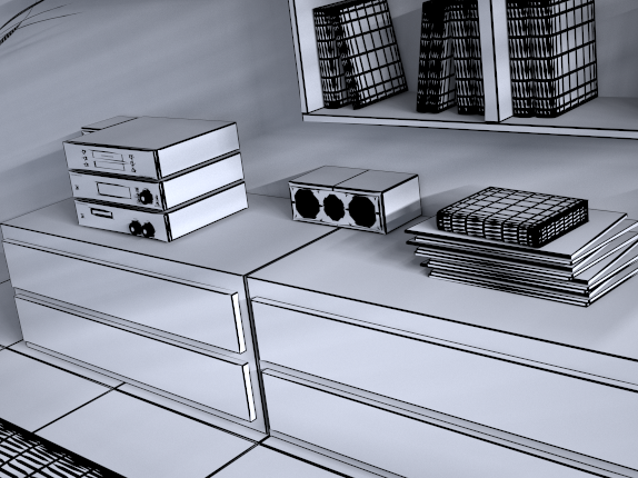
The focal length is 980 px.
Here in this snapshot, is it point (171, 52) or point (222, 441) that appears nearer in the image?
point (222, 441)

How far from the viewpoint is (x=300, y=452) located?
98.2 inches

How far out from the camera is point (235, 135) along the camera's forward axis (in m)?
2.88

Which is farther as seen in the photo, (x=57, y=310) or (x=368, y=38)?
(x=57, y=310)

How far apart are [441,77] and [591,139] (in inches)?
15.1

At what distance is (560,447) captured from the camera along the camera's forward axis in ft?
6.46

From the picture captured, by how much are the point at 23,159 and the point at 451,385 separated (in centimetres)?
249

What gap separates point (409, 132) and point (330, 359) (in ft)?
2.32

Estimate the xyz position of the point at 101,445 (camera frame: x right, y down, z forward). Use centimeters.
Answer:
(-59, 56, 263)

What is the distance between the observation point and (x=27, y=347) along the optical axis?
10.8ft

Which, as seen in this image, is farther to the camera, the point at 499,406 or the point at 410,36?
the point at 410,36

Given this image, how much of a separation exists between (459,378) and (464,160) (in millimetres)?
717

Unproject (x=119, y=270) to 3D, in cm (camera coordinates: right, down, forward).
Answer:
(-57, 9, 275)

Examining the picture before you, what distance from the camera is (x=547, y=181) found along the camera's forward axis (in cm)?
246

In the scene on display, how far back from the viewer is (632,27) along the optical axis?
86.0 inches

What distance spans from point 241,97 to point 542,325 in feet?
4.53

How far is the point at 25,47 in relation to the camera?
371 cm

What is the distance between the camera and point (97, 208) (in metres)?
2.91

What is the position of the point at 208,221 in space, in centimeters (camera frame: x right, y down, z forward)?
(-32, -5, 285)

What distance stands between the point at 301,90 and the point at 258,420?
87 cm

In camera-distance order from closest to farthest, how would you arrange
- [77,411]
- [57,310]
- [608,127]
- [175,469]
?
1. [608,127]
2. [175,469]
3. [77,411]
4. [57,310]

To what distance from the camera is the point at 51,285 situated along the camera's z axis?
303cm

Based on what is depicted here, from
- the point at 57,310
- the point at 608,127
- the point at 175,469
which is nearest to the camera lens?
the point at 608,127
